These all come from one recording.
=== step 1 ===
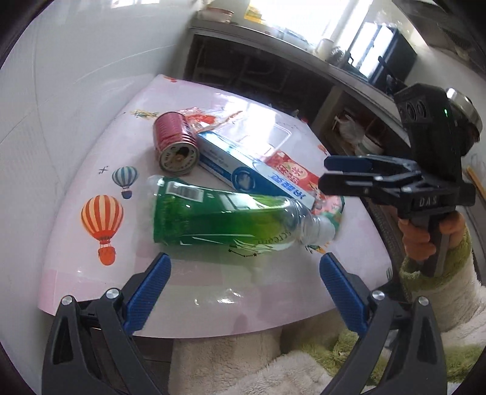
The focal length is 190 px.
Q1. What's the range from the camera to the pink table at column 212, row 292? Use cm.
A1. 18.0

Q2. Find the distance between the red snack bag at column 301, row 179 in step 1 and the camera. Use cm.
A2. 35.9

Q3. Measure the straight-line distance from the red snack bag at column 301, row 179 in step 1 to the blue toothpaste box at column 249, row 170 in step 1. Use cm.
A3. 14.8

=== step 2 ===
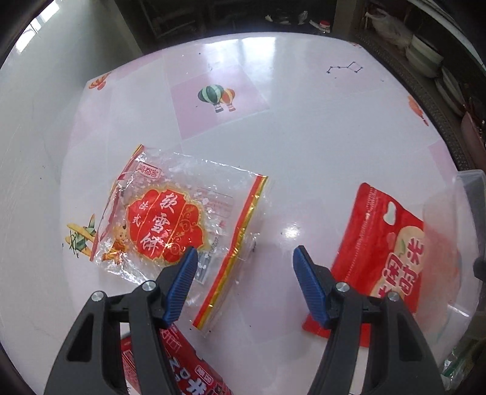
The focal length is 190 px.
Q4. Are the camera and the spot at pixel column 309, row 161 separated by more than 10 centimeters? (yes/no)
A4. yes

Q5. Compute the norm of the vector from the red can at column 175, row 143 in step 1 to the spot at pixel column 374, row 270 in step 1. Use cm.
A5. 39.7

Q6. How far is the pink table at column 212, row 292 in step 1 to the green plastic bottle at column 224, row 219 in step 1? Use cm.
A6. 8.1

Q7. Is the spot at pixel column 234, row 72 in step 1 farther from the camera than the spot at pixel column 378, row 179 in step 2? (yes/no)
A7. yes

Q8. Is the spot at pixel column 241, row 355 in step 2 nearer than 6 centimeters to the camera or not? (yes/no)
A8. no

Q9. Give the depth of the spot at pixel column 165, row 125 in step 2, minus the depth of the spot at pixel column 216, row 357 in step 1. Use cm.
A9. 3.7

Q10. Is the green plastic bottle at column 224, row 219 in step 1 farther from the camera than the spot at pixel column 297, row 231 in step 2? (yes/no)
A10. yes

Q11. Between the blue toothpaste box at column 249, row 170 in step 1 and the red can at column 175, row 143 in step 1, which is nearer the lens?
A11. red can

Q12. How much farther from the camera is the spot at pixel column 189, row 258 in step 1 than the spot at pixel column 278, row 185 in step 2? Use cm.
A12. 3.9

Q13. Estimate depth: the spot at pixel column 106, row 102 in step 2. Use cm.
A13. 20.8

